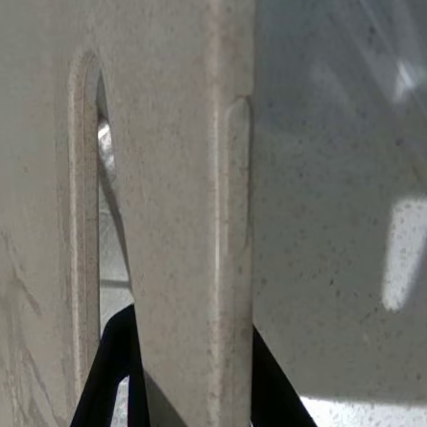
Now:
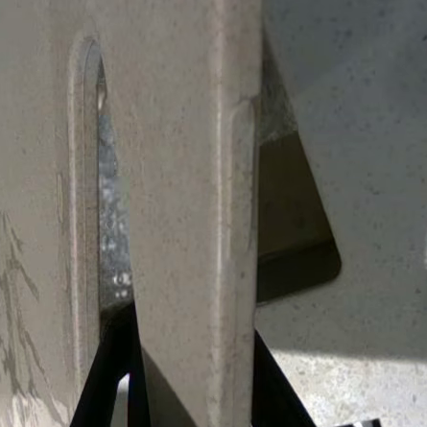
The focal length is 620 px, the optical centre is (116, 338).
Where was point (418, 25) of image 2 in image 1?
[322, 262]
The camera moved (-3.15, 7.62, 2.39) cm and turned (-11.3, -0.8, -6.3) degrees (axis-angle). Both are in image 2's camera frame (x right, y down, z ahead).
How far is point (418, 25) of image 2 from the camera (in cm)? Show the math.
Same point in image 1: (322, 262)
Lens distortion: too large to triangulate
Depth by eye ≈ 37.7 cm
